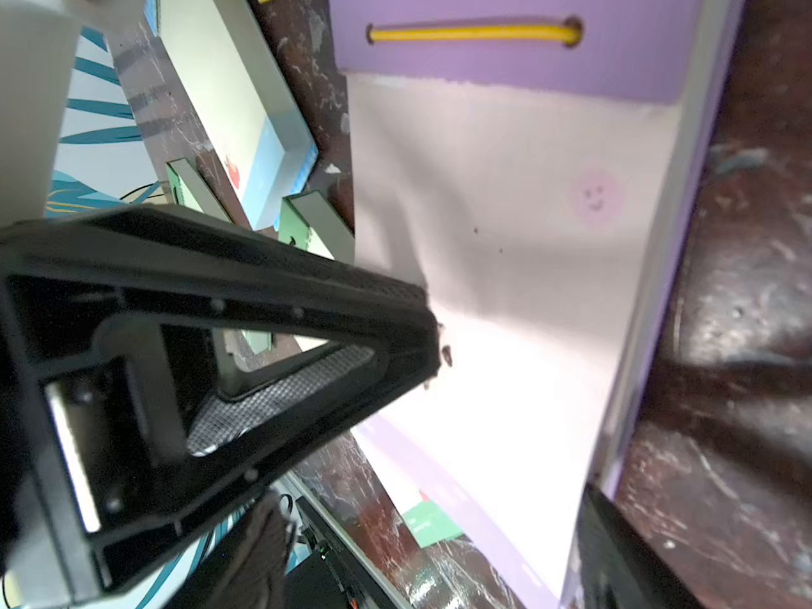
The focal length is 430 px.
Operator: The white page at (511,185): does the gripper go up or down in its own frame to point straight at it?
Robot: Up
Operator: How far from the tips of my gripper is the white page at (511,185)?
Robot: Approx. 2.7 inches
